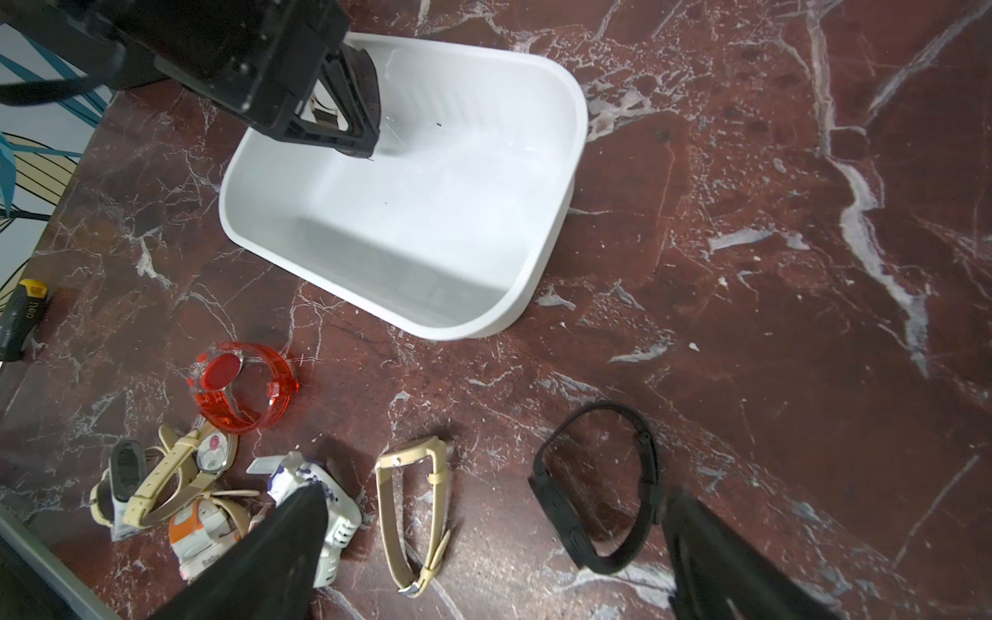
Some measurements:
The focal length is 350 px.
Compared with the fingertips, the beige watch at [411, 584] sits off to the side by 0.047 m left.
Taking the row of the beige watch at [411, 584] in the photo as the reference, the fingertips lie above it.
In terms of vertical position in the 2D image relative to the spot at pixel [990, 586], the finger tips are further up.
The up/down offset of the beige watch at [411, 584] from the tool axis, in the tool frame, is 0.151 m down.
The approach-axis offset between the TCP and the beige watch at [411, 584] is 0.057 m.
